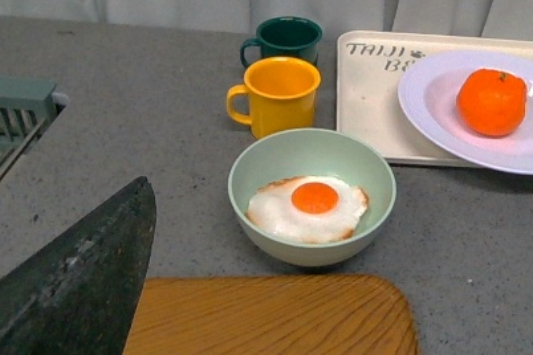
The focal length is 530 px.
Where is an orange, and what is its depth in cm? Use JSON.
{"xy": [492, 96], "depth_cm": 54.6}
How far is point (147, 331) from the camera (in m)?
0.354
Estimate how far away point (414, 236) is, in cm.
45.5
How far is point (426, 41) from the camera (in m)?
0.738
